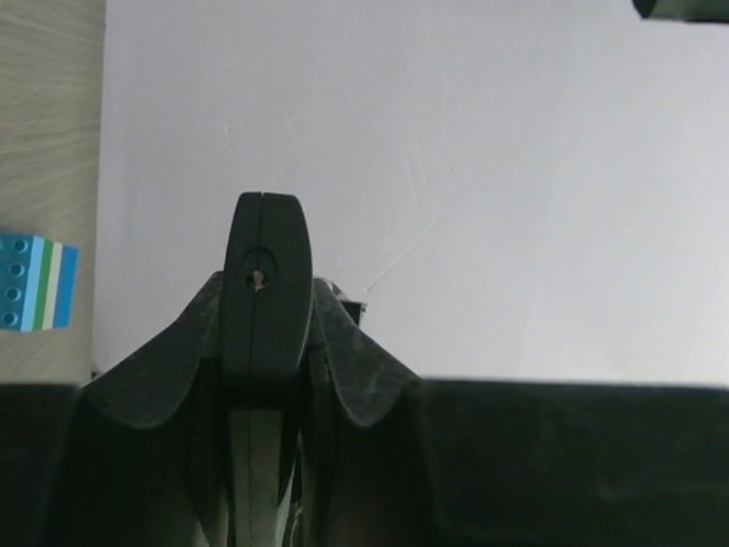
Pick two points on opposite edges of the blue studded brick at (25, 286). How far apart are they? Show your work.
Actual span ~ 6.3 cm
Edges: (20, 331), (32, 235)
Apparent span = sqrt((32 - 20)**2 + (331 - 235)**2) = 97 px
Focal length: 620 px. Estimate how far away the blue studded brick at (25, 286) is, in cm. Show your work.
Distance = focal length * actual span / apparent span = 620 * 6.3 / 97 = 40.3 cm
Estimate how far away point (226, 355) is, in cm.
8.8
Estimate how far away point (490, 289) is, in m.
0.71
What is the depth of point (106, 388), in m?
0.08
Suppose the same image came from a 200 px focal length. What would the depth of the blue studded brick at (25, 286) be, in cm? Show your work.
Distance = focal length * actual span / apparent span = 200 * 6.3 / 97 = 13.0 cm
